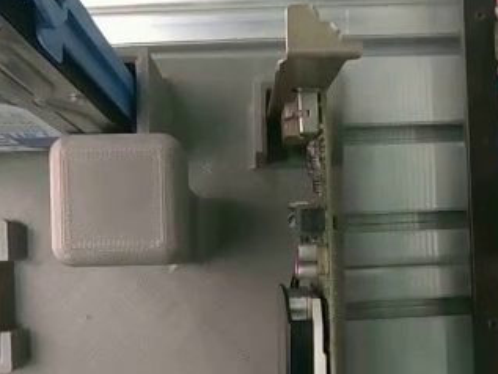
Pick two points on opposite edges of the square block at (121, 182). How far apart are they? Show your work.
Actual size: about 2.8 cm
Edge pixels: (120, 134), (124, 265)
Size in the image = sqrt((124 - 120)^2 + (265 - 134)^2) = 131 px
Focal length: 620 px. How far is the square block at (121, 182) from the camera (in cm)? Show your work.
Distance from the camera = focal length * actual size / size in the image = 620 * 2.8 / 131 = 13.3 cm
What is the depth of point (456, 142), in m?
0.281
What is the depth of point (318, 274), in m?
0.205
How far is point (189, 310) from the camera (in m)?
0.276
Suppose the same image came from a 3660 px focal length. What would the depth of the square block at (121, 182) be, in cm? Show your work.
Distance from the camera = focal length * actual size / size in the image = 3660 * 2.8 / 131 = 78.2 cm
